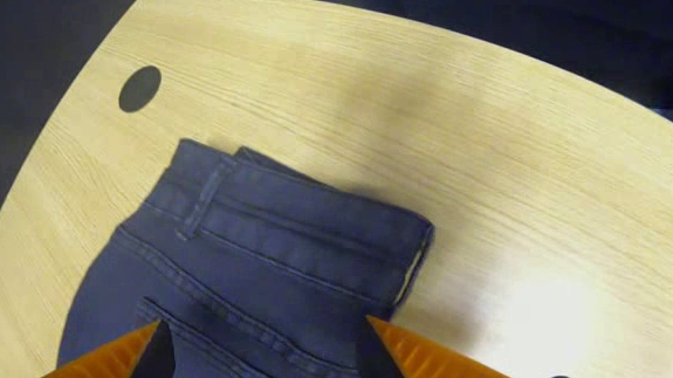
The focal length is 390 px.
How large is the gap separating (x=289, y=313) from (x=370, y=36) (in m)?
0.222

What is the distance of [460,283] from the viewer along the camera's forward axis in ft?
0.652

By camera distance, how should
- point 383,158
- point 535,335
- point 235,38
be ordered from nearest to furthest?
point 535,335
point 383,158
point 235,38

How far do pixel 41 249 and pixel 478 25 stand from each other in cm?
77.0

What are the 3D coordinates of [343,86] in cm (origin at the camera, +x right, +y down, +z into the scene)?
(0.7, -8.1, 25.4)

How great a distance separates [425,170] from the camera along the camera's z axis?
0.732 feet

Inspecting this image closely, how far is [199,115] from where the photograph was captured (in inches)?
11.00

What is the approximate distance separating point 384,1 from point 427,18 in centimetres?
9.4

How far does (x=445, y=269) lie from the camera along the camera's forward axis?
0.203m

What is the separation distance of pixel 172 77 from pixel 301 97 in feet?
0.443

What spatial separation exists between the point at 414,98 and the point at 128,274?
0.233 meters

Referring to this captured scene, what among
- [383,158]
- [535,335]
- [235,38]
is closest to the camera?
[535,335]

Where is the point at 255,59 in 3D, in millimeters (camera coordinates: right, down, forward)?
(-62, -120, 283)

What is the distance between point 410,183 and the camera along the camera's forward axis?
223 mm

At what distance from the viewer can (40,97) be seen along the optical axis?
318 mm

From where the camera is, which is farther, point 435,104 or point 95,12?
point 95,12

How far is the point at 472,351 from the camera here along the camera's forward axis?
185 millimetres

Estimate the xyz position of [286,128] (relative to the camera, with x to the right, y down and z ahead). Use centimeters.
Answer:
(-3.4, -4.8, 25.6)

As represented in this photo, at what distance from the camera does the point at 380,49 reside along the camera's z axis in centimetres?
25.6

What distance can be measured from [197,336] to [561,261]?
0.217 meters

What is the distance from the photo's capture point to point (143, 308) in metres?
0.208

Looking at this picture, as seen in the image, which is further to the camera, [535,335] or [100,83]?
[100,83]

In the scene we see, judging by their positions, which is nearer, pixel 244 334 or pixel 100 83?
pixel 244 334
